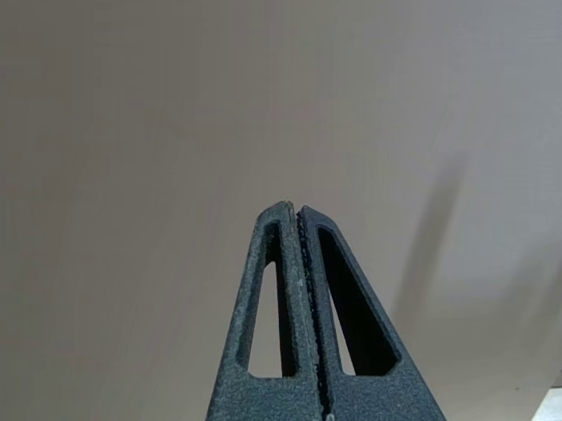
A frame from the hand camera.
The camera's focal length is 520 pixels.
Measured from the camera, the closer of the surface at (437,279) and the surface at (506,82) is the surface at (506,82).
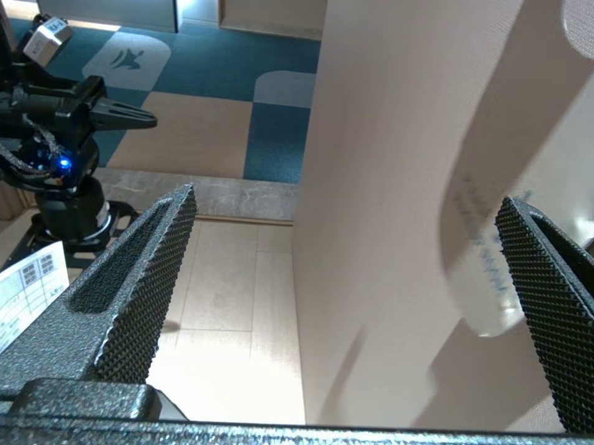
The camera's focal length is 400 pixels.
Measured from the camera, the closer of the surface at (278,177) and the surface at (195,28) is the surface at (278,177).
